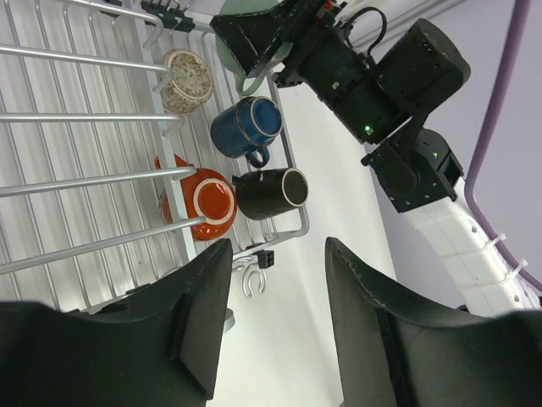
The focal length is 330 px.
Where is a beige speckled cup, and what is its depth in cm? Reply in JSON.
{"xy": [189, 91], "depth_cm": 37.6}
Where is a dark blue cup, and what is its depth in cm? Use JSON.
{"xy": [243, 131], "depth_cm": 39.1}
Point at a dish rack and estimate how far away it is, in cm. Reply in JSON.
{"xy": [55, 201], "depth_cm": 33.8}
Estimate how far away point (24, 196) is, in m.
0.321
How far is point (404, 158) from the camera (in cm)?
31.7
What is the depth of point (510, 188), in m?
0.660
